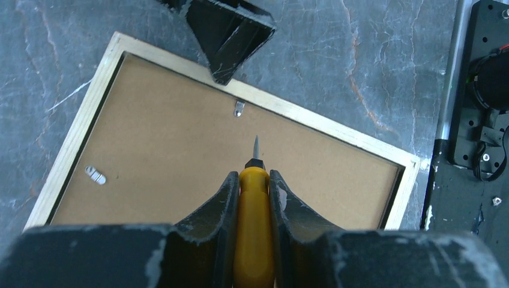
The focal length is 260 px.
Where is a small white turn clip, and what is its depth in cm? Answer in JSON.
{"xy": [98, 177], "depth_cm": 24.4}
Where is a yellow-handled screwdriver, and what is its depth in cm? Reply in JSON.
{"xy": [255, 184], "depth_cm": 12.0}
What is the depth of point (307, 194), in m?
0.274
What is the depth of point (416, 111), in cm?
29.7
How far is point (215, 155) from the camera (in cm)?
25.9
